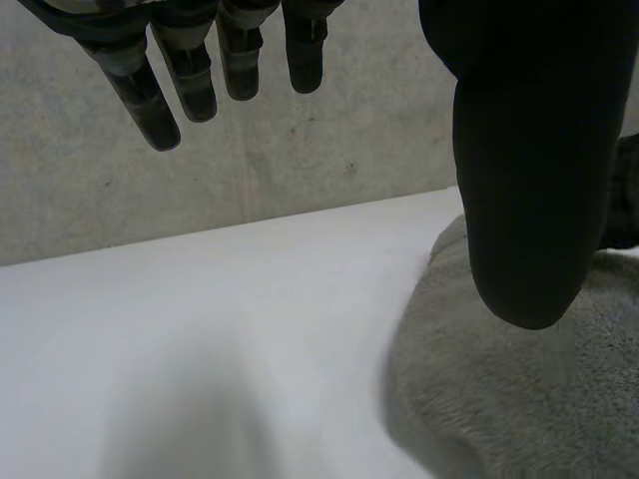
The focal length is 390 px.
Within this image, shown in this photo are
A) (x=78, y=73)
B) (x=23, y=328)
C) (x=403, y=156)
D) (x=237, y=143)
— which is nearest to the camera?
(x=23, y=328)

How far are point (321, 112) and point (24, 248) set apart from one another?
521 millimetres

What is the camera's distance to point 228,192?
0.676m

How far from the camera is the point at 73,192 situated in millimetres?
584

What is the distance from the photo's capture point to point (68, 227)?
0.595m

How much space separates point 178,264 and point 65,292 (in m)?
0.141

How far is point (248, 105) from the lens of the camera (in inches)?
25.43

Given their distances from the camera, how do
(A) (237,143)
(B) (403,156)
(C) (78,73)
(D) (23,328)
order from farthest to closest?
(B) (403,156) → (A) (237,143) → (C) (78,73) → (D) (23,328)

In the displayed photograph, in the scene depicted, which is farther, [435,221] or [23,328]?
[435,221]

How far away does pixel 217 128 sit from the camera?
25.13 inches

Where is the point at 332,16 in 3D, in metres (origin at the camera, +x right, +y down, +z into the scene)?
(0.021, -0.382, 0.656)

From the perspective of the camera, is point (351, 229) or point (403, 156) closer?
point (351, 229)

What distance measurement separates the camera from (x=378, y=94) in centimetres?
73.3

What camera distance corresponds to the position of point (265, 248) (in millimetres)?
591

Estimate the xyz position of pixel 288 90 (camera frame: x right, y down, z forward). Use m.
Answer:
(-0.055, -0.259, 0.664)

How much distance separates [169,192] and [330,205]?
0.966 ft

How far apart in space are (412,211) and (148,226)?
0.463 meters

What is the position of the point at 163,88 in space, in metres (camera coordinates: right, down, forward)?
(-0.237, -0.233, 0.587)

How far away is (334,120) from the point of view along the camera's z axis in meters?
0.714

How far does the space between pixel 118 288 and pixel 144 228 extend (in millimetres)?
164

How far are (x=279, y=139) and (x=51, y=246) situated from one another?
1.304 feet

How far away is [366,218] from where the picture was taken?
27.63 inches

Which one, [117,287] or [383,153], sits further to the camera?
[383,153]
